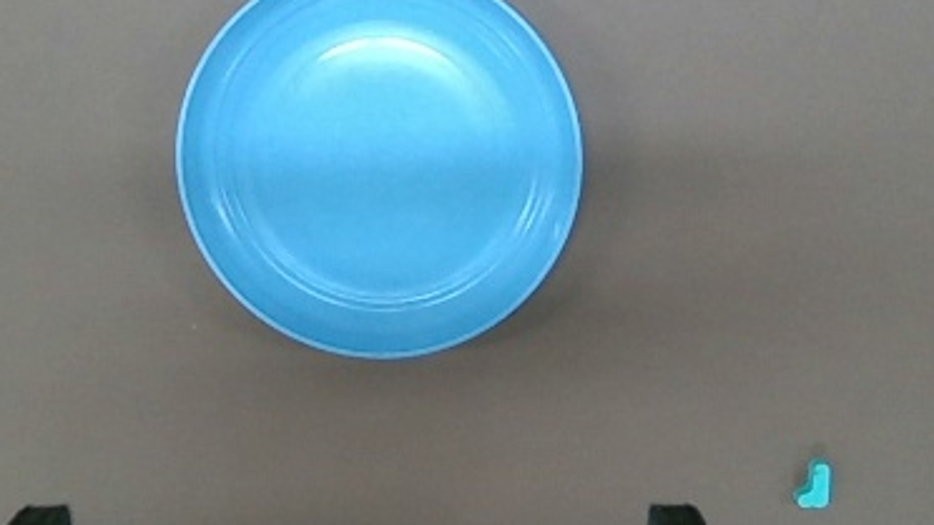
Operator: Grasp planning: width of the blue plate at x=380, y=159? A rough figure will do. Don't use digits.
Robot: one hundred ninety-seven millimetres
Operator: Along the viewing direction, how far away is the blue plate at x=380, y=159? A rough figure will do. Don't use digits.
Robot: four hundred ninety-two millimetres
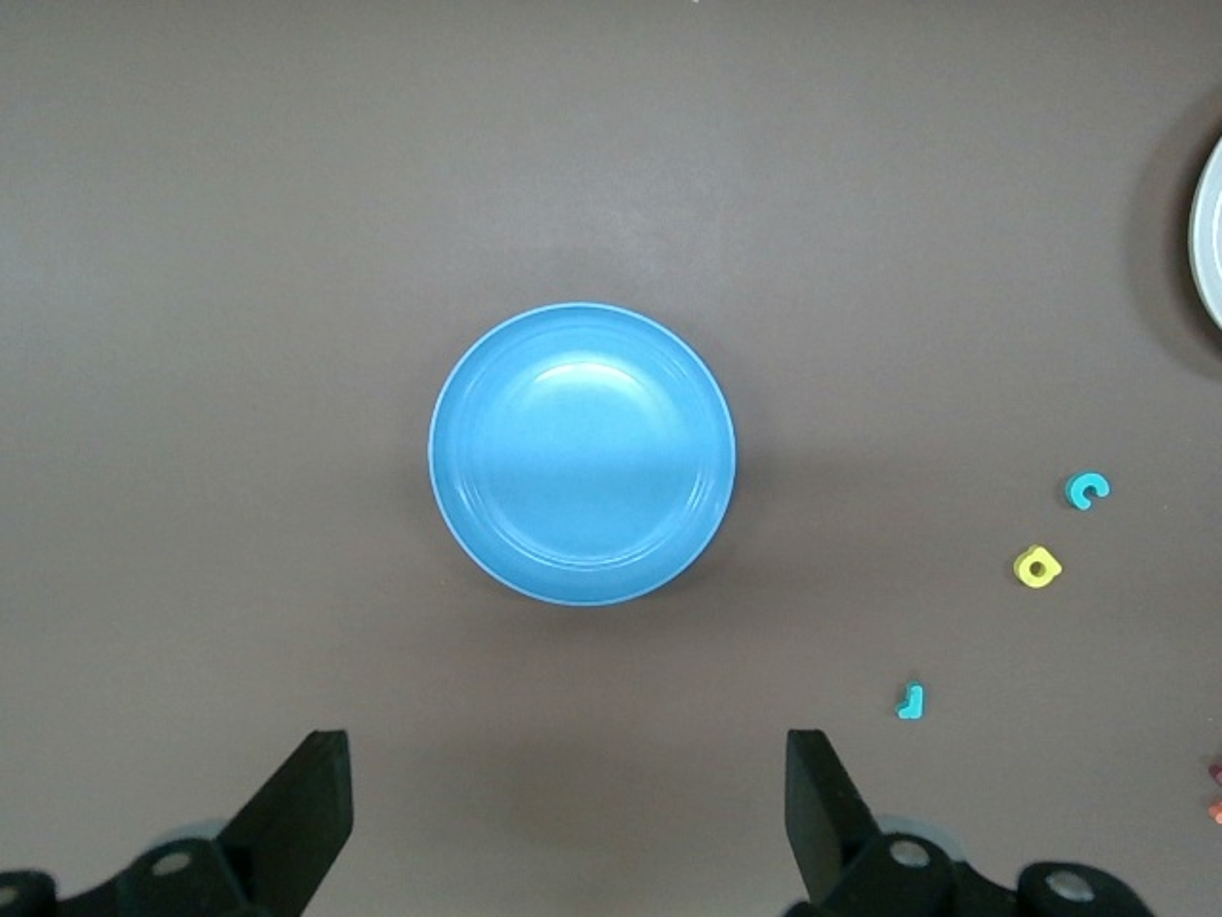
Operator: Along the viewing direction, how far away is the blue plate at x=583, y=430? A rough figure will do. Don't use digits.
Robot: four hundred ninety-two millimetres
